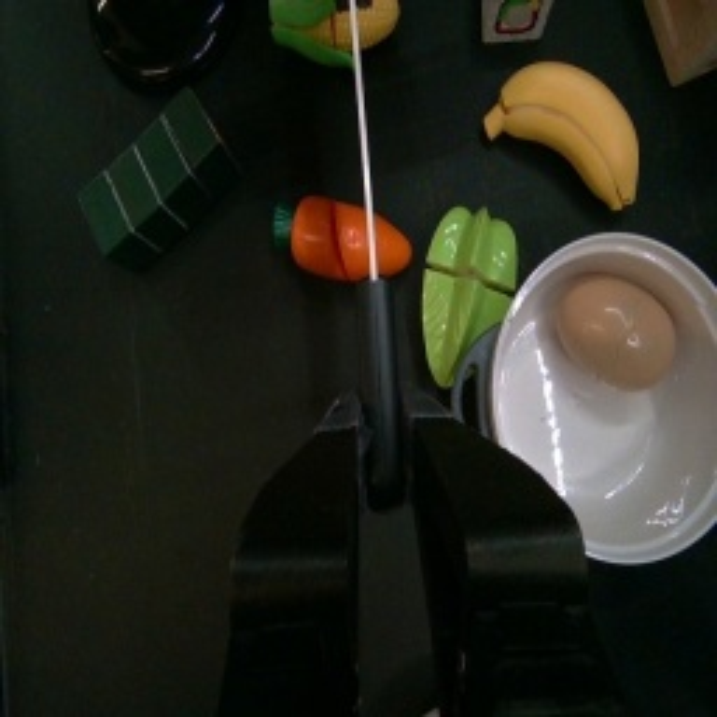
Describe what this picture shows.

A black gripper holds a knife over a dark surface with toy food on it, including a carrot, a banana and corn, beside a white-lined pot with an egg in it.

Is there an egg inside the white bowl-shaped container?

Yes, there is a brown egg in it.

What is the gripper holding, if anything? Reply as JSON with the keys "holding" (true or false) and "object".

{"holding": true, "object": "knife with a black handle"}

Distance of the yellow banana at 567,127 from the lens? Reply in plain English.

The yellow banana at 567,127 has a depth from the camera of 23.4cm.

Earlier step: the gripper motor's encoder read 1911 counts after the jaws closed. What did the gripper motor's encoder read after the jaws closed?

It read 1911 counts.

